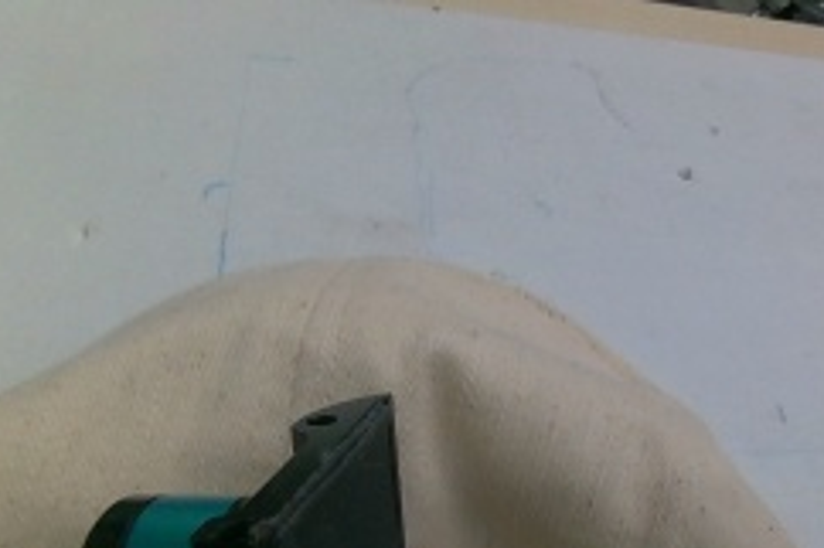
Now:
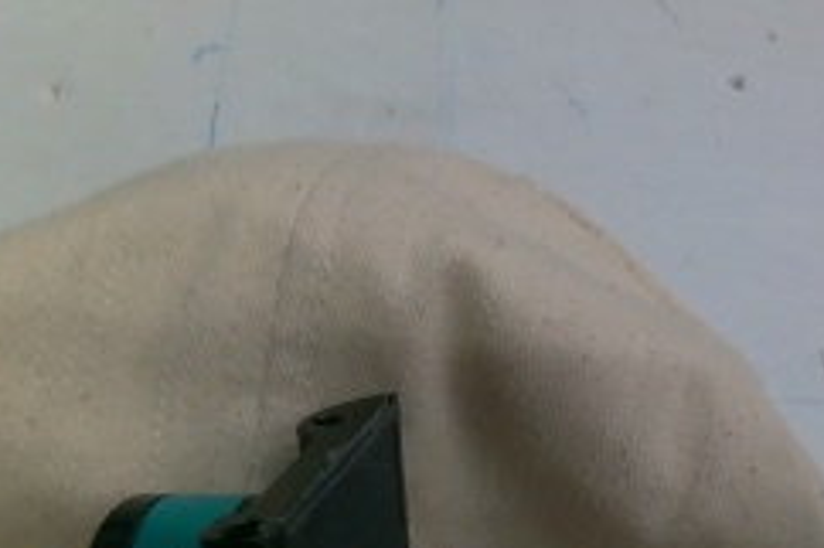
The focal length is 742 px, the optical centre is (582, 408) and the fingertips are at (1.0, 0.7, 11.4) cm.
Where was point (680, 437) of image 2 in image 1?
[638, 486]
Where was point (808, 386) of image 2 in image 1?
[766, 439]
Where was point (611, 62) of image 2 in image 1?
[570, 167]
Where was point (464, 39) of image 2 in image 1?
[438, 157]
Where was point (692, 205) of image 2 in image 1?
[651, 286]
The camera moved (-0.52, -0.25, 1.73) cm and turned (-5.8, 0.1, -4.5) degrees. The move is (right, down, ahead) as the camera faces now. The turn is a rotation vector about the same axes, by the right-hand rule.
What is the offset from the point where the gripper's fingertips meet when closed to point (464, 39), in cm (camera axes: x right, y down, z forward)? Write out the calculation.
In image 1: (438, 157)
Lens distortion: small
Corrected for the turn = (438, 157) rotated by (5.8, -0.1, 4.5) degrees = (455, 59)
Parallax in y = 59 - 39 = 20 px
Pixels from centre = 59 - 408 = -349 px
Depth = (focal length * move down - pixels from centre * move ahead) / parallax = (742 * (-0.25) - (-349) * 1.73) / 20 = (-185.5 - (-603.77)) / 20 = 418.27 / 20 = 20.9 cm
Right of the camera = (x - centre x) * depth / focal length = (464 - 582) * 20.9 / 742 = -3.3 cm
Down from the camera = (y - centre y) * depth / focal length = (39 - 408) * 20.9 / 742 = -10.4 cm
Offset = (right, down, depth) - fingertips = (-3.3, -10.4, 20.9) - (1.0, 0.7, 11.4) = (-4.3, -11.1, 9.5) cm
Would closing now pinch that exact spot? no
